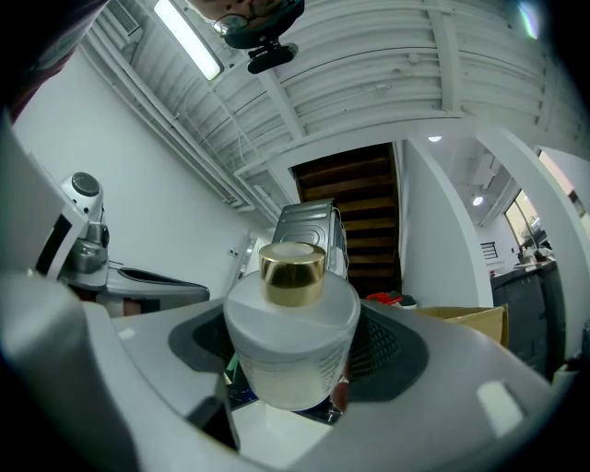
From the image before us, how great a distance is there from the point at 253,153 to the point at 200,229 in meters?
1.356

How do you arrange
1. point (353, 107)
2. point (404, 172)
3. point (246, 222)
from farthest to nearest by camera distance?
point (246, 222) > point (404, 172) > point (353, 107)

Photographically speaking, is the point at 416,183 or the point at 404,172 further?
the point at 404,172

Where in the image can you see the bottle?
(290, 336)

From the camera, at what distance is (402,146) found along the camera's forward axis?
3.877ft

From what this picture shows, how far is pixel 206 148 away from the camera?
1748mm

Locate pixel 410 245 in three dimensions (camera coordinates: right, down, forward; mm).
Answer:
(1424, 184, 1442)

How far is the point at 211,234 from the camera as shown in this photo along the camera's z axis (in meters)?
2.020

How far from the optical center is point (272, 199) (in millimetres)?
2182

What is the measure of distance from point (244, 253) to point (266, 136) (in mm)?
2004

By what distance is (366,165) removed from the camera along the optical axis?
1391mm

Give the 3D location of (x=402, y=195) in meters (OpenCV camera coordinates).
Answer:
(1.397, -0.458, 1.545)

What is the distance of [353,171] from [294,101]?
0.998 metres

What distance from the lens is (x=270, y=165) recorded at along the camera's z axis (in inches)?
64.05

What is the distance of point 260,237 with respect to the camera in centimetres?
297.7

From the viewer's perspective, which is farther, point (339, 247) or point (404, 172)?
point (404, 172)

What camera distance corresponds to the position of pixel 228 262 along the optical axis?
2.233 metres

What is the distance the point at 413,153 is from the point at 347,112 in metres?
0.766
